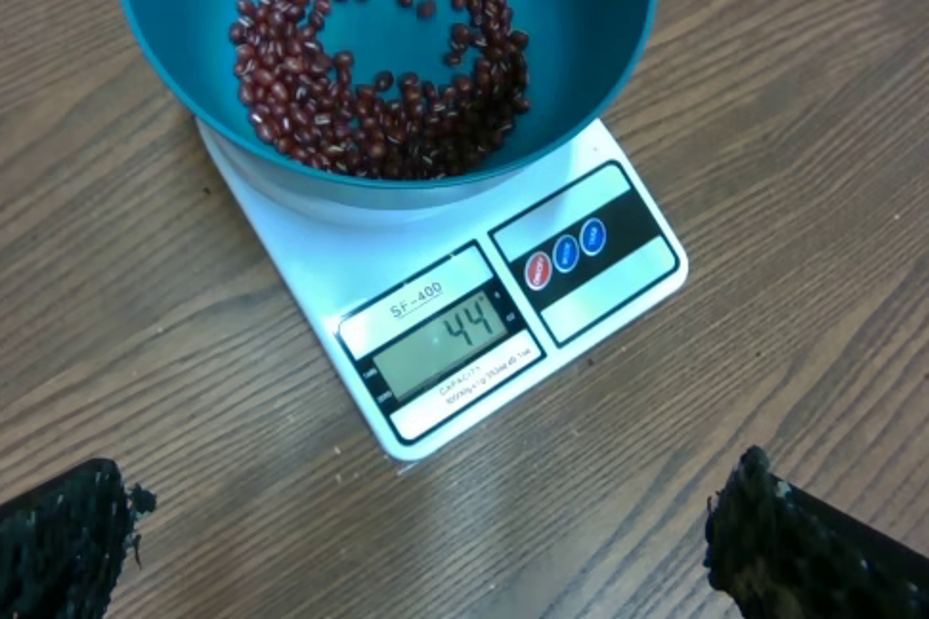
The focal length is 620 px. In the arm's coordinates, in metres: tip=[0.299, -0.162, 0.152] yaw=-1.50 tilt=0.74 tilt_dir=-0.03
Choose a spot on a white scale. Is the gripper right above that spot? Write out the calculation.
White scale: pixel (455, 300)
Going straight down, the gripper lands at: (395, 472)
Error right in the image ≈ 0.022 m
Error up in the image ≈ 0.066 m
Image right, in the arm's axes = (cos(yaw), sin(yaw)) = (cos(-1.50), sin(-1.50)) = (0.071, -0.997)
Image up, in the arm's axes = (-sin(yaw), cos(yaw)) = (0.997, 0.071)
Move = error right * image right + error up * image up = 0.022 * (0.071, -0.997) + 0.066 * (0.997, 0.071) = (0.067, -0.017) m
Target = tip + move = (0.299, -0.162) + (0.067, -0.017) = (0.366, -0.179) m
Length of the move = sqrt(0.067^2 + (-0.017)^2) = 0.069 m
Lined up (within 0.02 m)? 0.069 >= 0.02, so no
